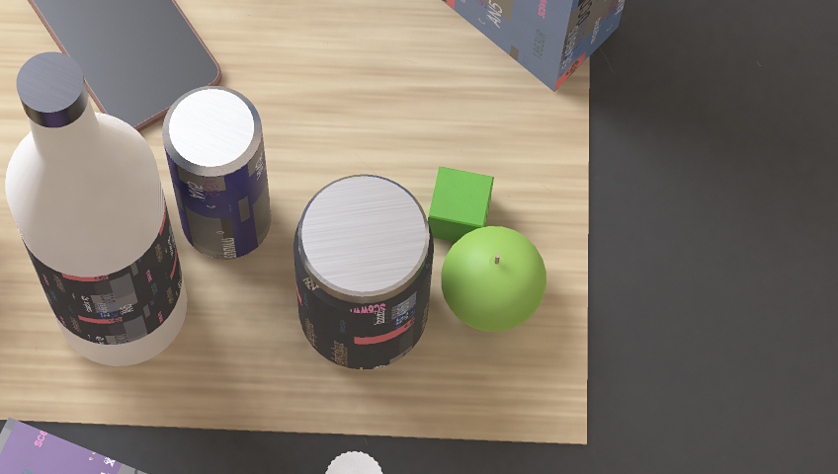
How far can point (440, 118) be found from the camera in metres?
1.263

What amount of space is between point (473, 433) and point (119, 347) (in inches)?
8.14

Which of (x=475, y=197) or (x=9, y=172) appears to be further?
(x=475, y=197)

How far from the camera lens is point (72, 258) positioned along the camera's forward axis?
3.399ft

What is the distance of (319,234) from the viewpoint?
109.9cm

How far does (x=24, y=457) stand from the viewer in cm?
116.6

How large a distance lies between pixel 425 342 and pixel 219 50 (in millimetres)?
224

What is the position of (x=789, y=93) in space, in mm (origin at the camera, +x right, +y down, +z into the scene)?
(226, -88, 1277)

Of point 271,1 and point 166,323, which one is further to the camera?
point 271,1

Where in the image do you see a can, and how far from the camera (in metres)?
(218, 171), 1.104 metres

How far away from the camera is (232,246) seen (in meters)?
1.203

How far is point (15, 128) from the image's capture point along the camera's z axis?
1253 mm

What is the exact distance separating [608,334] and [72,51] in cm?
36.4

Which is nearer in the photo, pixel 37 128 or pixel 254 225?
pixel 37 128

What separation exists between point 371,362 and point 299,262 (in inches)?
3.99

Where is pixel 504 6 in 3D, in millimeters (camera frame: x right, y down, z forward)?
(50, -136, 1230)

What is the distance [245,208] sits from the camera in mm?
1160

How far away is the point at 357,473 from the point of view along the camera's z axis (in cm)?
115.2

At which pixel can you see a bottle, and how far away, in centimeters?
(94, 219), 101.4 centimeters
